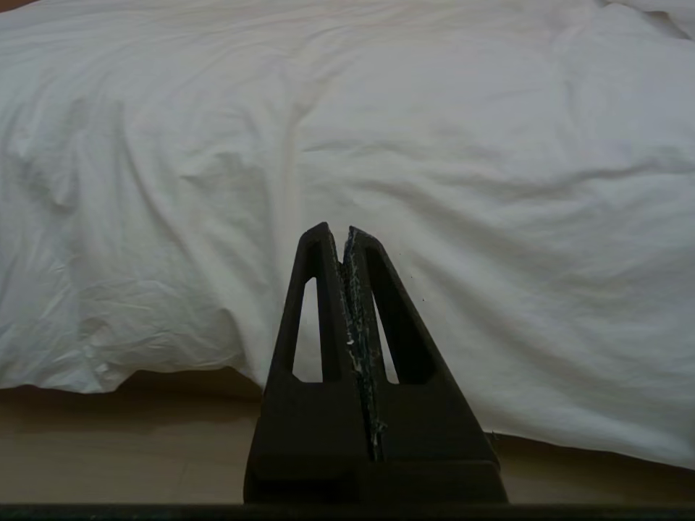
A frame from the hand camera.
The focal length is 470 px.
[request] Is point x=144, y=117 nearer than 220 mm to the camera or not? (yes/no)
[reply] No
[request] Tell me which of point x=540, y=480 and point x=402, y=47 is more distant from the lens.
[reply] Point x=540, y=480 is further away.
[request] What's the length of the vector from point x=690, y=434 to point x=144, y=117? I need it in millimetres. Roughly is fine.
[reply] Roughly 699 mm in a straight line.
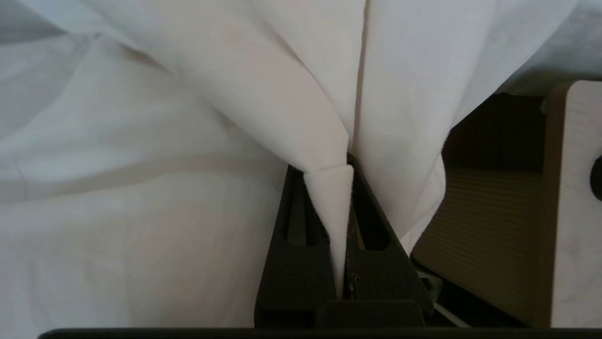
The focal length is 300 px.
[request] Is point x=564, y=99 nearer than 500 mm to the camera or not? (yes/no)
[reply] Yes
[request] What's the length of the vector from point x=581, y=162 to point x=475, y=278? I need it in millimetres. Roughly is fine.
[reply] Roughly 377 mm in a straight line.
